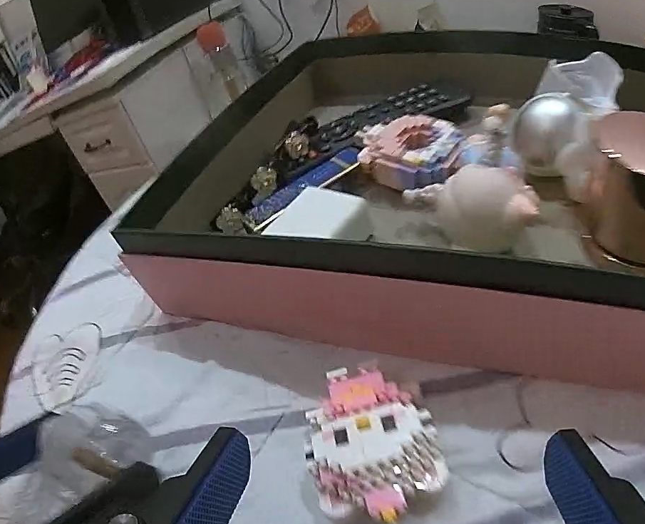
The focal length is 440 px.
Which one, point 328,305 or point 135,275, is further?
point 135,275

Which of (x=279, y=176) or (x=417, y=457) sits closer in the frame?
(x=417, y=457)

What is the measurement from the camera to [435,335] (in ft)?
0.499

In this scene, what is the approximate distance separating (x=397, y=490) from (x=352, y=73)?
307 mm

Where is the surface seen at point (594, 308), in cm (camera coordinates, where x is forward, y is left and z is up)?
(11.2, -8.0, -1.2)

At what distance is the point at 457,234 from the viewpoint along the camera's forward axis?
17.8 centimetres

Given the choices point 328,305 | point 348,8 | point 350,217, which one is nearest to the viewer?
point 328,305

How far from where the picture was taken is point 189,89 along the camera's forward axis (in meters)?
1.071

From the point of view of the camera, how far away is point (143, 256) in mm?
196

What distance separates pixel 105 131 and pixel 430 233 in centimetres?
100.6

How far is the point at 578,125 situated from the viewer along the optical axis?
0.581ft

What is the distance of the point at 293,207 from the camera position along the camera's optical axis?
217mm

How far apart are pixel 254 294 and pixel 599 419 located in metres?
0.143

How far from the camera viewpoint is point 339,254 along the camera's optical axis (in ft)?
0.477

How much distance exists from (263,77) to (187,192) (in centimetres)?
10.8

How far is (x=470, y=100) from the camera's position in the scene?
0.894 feet

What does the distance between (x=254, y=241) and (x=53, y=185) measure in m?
1.685

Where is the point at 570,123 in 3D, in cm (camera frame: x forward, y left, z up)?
(18.6, -11.9, 7.3)

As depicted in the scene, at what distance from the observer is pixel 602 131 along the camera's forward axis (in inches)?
4.86

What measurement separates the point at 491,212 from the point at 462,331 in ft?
0.169

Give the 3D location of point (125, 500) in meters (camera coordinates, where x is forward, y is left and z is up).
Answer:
(0.122, 0.070, -0.076)

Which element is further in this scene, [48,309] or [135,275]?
[48,309]

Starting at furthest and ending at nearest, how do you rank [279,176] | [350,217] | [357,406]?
1. [279,176]
2. [350,217]
3. [357,406]
